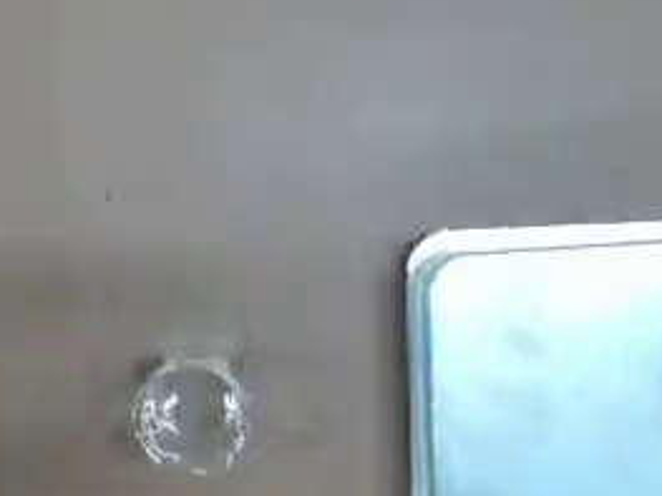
What's the z-distance of the white electronic scale from the camera, in m?
0.442

Give me the width of the measuring cup, please. Give it in m.
0.057

